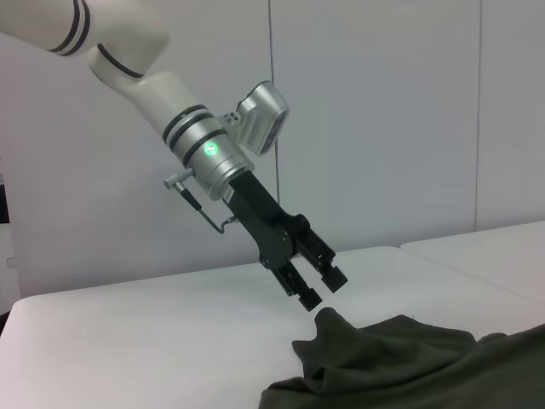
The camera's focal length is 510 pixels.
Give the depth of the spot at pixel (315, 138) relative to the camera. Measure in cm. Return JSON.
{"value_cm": 87.6}

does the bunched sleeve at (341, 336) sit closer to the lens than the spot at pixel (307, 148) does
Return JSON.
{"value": true}

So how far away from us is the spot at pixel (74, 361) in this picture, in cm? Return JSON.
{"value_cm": 52.3}

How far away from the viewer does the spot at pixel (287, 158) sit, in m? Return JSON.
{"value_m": 0.866}

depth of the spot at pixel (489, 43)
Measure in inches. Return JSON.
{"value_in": 37.1}

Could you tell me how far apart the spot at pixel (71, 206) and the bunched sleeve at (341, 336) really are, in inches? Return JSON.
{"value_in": 18.8}

